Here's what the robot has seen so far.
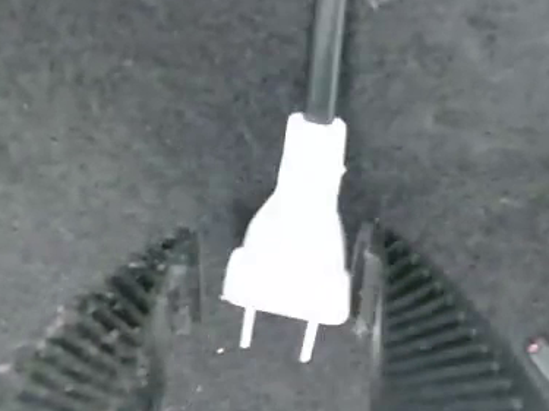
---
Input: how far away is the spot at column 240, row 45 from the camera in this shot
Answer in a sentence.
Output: The estimated depth of the spot at column 240, row 45 from the camera is 105 mm.
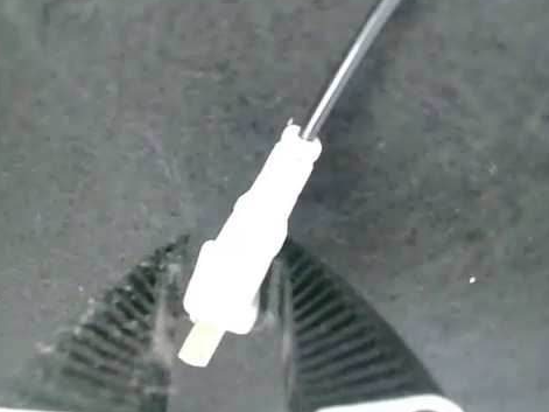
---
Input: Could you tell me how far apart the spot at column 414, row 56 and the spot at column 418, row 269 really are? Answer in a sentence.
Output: The Euclidean distance from the spot at column 414, row 56 to the spot at column 418, row 269 measures 55 mm.
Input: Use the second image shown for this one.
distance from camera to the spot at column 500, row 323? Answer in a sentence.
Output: The spot at column 500, row 323 is at a depth of 142 mm.
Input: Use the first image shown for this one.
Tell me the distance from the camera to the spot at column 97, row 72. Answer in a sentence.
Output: In camera coordinates, the spot at column 97, row 72 has a depth of 110 mm.
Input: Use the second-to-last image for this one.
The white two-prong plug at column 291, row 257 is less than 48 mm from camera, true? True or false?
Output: false
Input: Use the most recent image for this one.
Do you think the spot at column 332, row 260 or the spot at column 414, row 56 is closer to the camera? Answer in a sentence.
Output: Between the spot at column 332, row 260 and the spot at column 414, row 56, the one closer to the camera is the spot at column 414, row 56.
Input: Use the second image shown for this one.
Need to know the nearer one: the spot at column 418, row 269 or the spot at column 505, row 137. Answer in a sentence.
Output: For the spot at column 418, row 269 versus the spot at column 505, row 137, closer to the camera is the spot at column 505, row 137.
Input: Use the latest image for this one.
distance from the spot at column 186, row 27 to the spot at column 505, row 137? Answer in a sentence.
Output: The spot at column 186, row 27 and the spot at column 505, row 137 sit about 67 mm from each other.
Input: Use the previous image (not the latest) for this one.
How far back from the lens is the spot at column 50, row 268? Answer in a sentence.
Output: Measured from the camera, the spot at column 50, row 268 is 139 mm away.
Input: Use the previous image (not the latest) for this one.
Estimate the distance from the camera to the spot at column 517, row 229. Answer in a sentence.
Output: The distance between the lens and the spot at column 517, row 229 is 123 mm.
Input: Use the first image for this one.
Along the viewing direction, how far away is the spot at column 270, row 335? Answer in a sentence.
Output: The range from the camera to the spot at column 270, row 335 is 146 mm.
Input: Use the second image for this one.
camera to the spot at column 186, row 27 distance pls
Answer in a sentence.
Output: The distance between the lens and the spot at column 186, row 27 is 98 mm.
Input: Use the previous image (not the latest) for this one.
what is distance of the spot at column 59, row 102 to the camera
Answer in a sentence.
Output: From the look of it, the spot at column 59, row 102 is 114 mm from the camera.
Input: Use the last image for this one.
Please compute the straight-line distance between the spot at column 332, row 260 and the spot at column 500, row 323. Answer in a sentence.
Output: Between the spot at column 332, row 260 and the spot at column 500, row 323, the distance is 50 mm.
